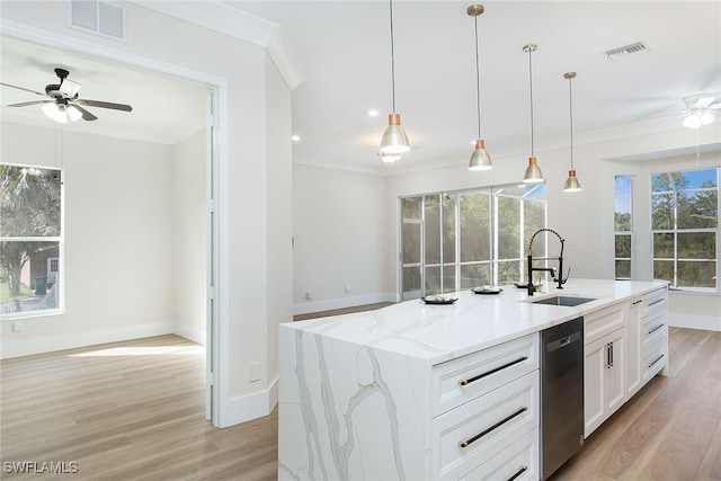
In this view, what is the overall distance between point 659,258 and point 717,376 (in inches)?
111

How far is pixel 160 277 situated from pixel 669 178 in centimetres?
762

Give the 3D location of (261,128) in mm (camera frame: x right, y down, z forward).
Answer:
(-745, -843, 3021)

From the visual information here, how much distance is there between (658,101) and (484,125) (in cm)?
194

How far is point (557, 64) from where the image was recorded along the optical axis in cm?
363

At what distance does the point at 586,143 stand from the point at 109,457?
259 inches

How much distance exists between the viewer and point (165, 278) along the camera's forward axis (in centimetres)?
574

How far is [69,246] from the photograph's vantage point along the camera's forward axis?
4.98m

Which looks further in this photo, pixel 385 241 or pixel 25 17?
pixel 385 241

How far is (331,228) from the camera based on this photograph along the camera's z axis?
294 inches

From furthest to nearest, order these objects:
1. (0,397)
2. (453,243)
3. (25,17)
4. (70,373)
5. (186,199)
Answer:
(453,243), (186,199), (70,373), (0,397), (25,17)

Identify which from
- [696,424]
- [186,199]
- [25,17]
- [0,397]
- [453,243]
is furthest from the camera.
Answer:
[453,243]

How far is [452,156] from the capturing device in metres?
7.23

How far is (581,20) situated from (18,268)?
630cm

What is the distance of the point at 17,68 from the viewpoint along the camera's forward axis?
347 cm

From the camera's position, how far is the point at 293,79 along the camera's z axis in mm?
3676

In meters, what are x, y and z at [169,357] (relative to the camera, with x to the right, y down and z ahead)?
(-2.18, 1.34, 4.55)

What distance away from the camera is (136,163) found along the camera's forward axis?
5.52 meters

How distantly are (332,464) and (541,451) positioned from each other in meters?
1.07

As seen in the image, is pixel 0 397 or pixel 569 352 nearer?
pixel 569 352

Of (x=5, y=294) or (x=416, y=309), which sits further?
(x=5, y=294)

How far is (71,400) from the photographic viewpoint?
130 inches

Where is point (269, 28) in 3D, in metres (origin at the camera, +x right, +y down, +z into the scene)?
(-0.67, -1.56, 2.94)
